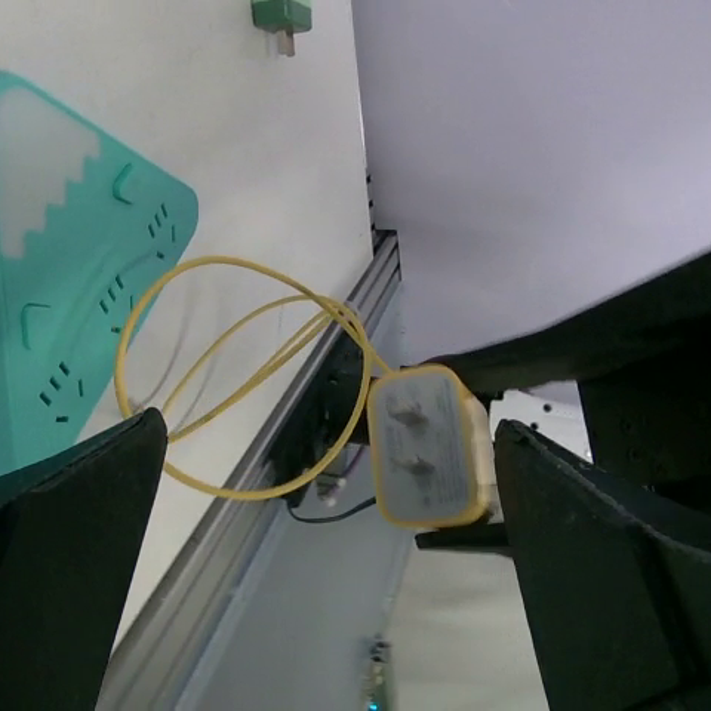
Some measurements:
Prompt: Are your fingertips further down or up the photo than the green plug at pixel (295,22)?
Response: down

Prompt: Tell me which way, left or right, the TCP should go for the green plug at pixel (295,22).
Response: left

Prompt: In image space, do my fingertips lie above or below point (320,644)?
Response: above

